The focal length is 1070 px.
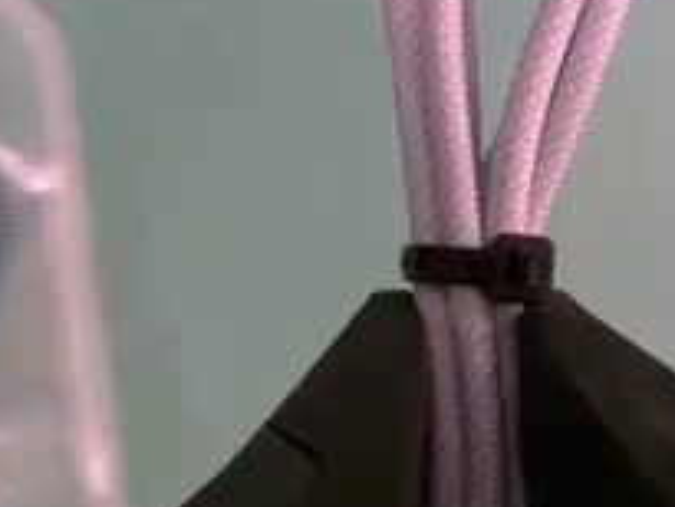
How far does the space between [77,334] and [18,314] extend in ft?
0.051

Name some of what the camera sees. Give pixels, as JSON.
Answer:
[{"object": "black tie", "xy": [465, 268]}]

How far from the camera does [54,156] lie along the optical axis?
11.11 inches

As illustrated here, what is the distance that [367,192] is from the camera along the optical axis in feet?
0.956

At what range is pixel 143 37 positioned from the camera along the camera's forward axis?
0.291m

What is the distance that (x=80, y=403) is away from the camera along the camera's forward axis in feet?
0.890

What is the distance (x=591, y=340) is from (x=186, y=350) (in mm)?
196

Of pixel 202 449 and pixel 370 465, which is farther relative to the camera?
pixel 202 449

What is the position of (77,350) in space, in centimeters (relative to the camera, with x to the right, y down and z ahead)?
(-6.5, 2.4, 27.4)

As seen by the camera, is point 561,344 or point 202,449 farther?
point 202,449

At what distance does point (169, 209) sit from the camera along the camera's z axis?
28.4 cm

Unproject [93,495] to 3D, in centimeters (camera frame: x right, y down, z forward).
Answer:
(-5.9, 5.8, 26.8)

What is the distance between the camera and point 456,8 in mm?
104

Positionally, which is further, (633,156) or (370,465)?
(633,156)

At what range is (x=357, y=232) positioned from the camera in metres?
0.289

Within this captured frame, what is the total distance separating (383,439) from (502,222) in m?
0.035

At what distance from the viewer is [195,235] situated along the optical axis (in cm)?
28.3

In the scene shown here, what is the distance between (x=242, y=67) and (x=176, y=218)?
4.6 centimetres
